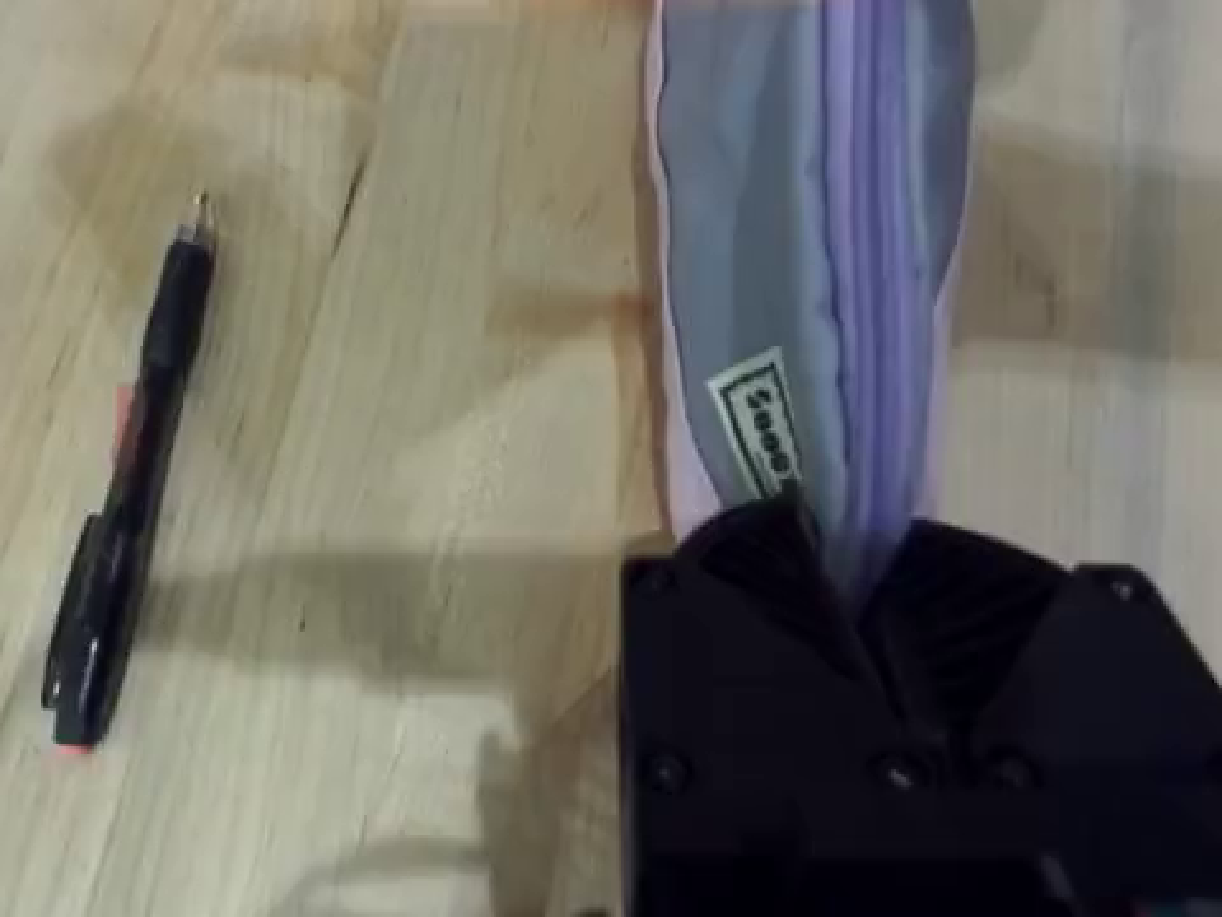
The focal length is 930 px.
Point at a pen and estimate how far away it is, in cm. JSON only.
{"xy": [131, 472], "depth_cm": 23.1}
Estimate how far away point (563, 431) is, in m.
0.255
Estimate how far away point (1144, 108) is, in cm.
30.6
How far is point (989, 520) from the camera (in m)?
0.266
